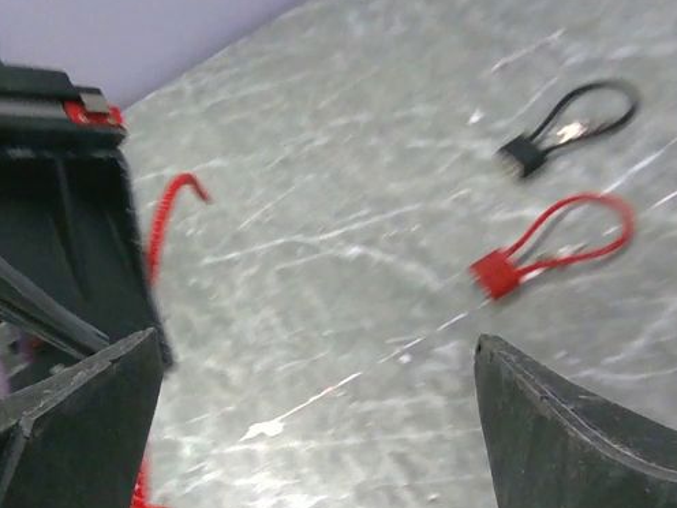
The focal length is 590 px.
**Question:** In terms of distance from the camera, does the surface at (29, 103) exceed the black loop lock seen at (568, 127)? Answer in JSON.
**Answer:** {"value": false}

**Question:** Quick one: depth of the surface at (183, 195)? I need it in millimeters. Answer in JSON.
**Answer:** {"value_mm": 677}

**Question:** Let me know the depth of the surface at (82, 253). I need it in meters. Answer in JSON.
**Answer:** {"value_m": 0.198}

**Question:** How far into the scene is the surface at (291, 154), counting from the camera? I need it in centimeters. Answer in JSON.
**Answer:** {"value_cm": 65.5}

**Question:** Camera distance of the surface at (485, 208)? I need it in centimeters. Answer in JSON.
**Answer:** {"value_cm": 54.1}

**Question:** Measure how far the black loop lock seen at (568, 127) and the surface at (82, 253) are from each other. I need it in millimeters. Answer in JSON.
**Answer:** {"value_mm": 480}

